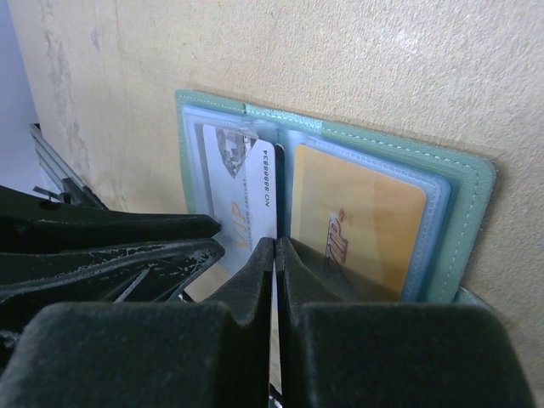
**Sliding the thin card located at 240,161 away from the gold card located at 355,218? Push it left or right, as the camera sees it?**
Left

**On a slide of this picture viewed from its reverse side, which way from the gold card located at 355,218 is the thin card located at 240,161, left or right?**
Right

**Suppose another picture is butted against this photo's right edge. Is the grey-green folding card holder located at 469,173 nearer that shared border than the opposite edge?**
Yes

